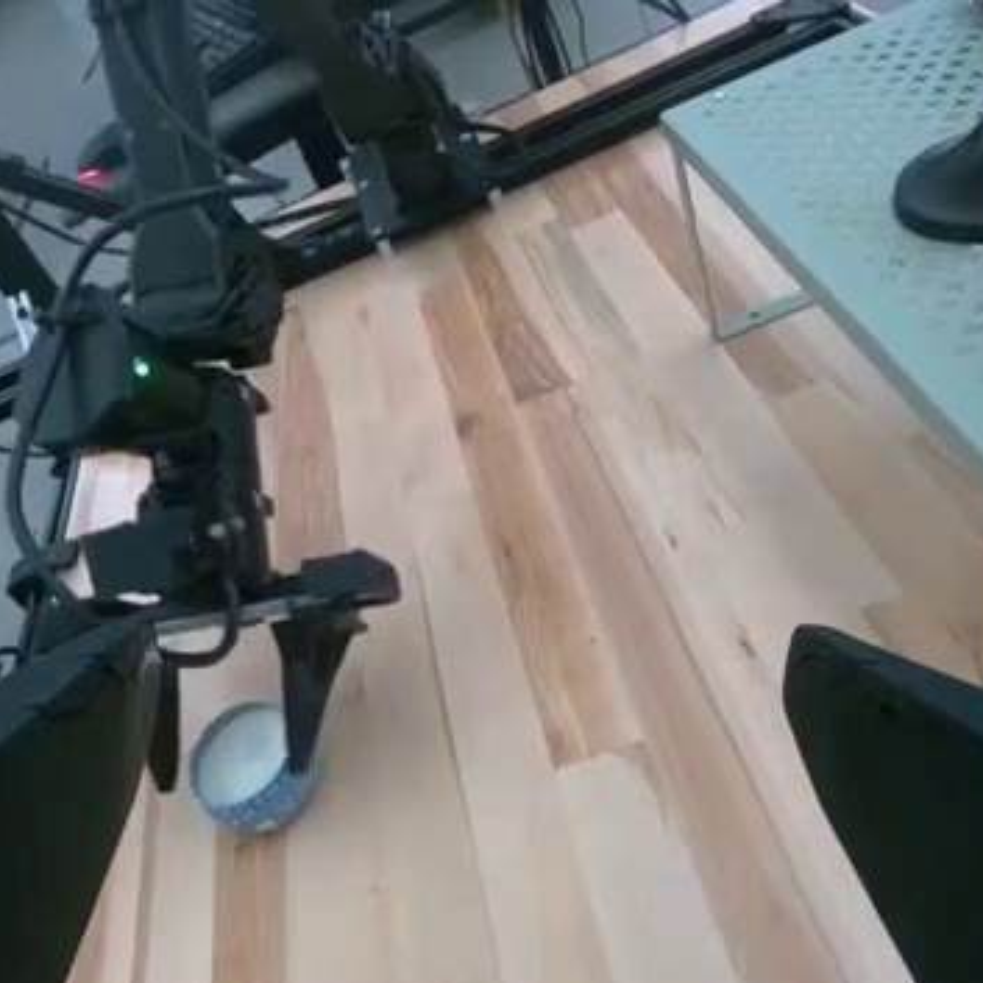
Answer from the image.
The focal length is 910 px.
<question>How far does the hand need to go straight ahead to be even with the blue-and-white patterned candle cup at (252, 795) in millimetres? Return JSON.</question>
<answer>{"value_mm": 260}</answer>
<question>How should I move — left/right, up/down — so the gripper aims at the blue-and-white patterned candle cup at (252, 795) in millimetres? Return JSON. Use signs: + is right and down.</question>
<answer>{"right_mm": -77, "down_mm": 226}</answer>
